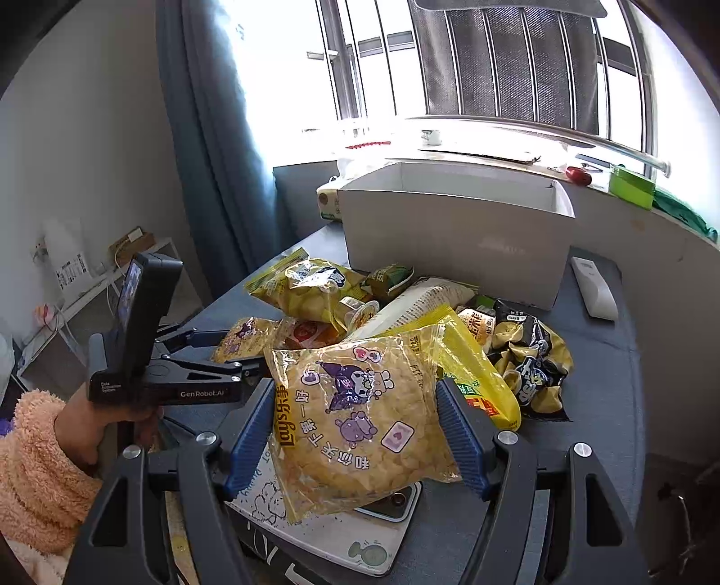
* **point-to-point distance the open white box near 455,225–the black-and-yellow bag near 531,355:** 6.5 inches
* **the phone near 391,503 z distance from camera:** 5.8 inches
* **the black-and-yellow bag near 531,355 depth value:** 6.6 inches
